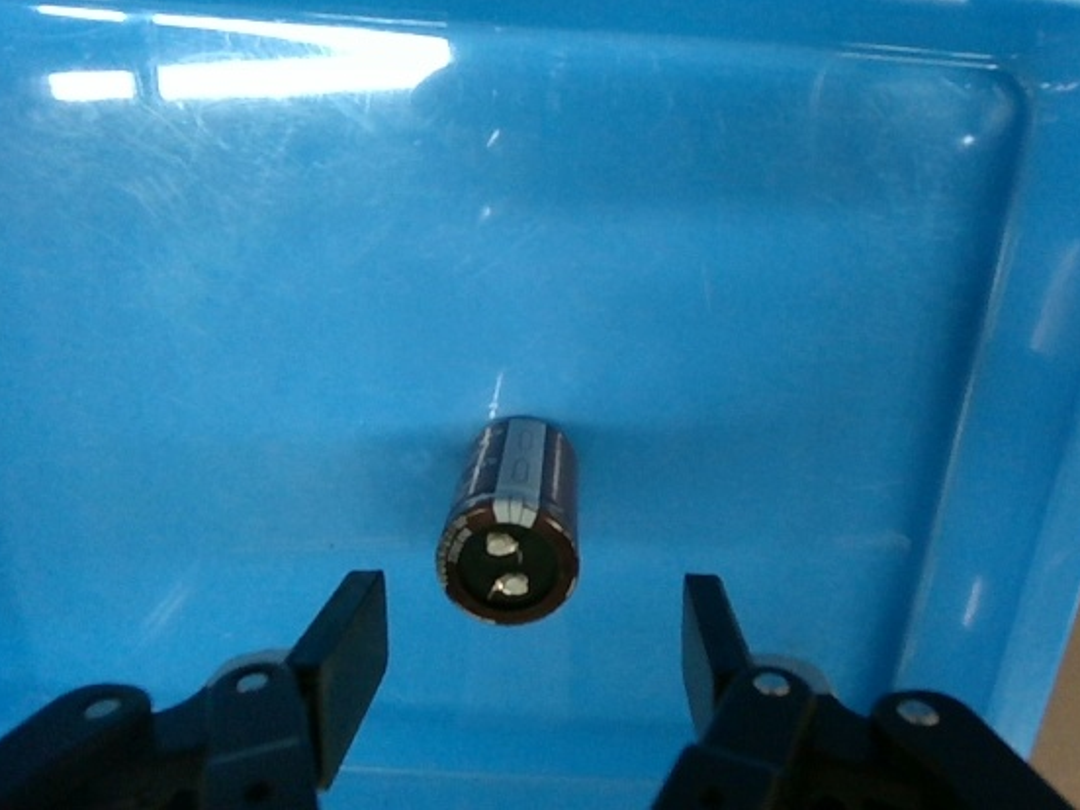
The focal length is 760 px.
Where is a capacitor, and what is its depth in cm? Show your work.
Pixel: (511, 521)
Opposite edges: (447, 521), (576, 521)
Span in pixels = 576 − 447 = 129 px
Actual span ≈ 2.7 cm
Depth = focal length × actual span ÷ span in pixels = 760 × 2.7 ÷ 129 = 15.9 cm
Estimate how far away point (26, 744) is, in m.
0.098
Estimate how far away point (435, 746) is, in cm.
23.2
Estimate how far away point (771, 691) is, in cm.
11.1
